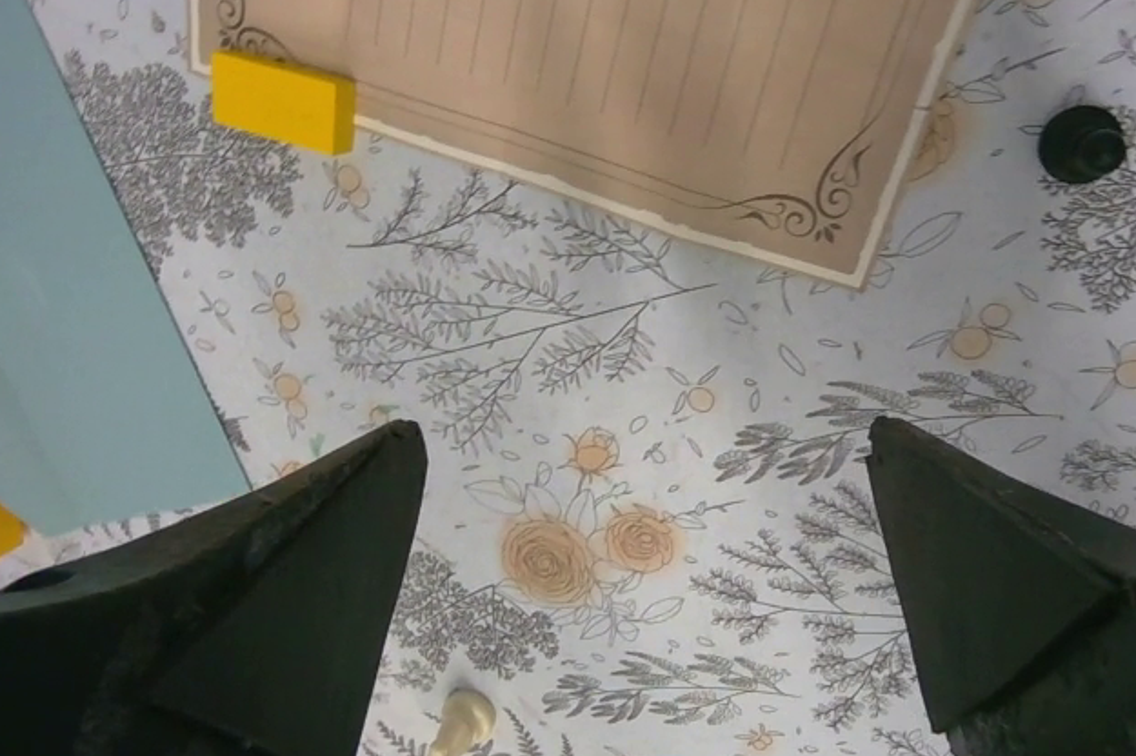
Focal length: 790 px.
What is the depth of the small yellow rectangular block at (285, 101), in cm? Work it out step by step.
Actual size ≈ 5.1 cm
Endpoints: (214, 83), (351, 119)
Apparent size = √((351 - 214)² + (119 - 83)²) = 142 px
Depth = focal length × actual size / apparent size = 790 × 5.1 / 142 = 28.4 cm
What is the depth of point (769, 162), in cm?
24.3
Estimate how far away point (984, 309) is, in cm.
24.0
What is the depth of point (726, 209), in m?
0.25
